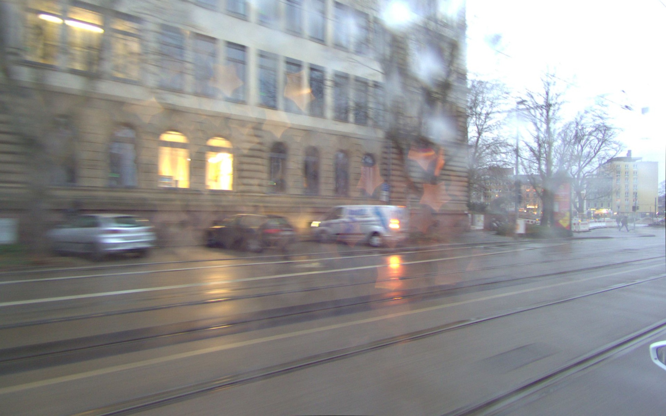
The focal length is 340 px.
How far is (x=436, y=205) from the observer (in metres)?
26.3

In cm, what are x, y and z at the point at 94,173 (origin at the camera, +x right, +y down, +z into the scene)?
(-1077, -158, 1527)

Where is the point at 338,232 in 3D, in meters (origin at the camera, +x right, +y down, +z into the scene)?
(0.12, 1.04, 16.90)

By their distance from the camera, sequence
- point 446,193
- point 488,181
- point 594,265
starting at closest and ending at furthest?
1. point 594,265
2. point 446,193
3. point 488,181

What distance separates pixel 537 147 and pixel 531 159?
122 cm

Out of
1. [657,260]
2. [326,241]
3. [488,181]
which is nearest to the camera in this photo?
[657,260]

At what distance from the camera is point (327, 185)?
21715mm

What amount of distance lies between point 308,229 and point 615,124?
69.7ft

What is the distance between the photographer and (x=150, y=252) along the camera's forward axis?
11.7 metres

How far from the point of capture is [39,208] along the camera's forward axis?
9877 mm

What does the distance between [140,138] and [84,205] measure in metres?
3.75

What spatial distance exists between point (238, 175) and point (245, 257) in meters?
8.37

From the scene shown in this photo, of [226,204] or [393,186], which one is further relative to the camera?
[393,186]

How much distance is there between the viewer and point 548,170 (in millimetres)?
24534

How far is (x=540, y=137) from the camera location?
25.0 metres

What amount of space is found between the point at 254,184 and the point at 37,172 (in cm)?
1002

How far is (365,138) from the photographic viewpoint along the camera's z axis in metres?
23.2

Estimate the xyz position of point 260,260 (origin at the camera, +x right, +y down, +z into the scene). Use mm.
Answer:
(-2312, 1473, 10492)

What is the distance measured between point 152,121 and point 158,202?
3772mm

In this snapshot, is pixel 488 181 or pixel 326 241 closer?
pixel 326 241

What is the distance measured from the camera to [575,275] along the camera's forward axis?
26.3 feet

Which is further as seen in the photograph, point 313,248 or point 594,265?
point 313,248

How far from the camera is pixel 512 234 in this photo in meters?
22.2
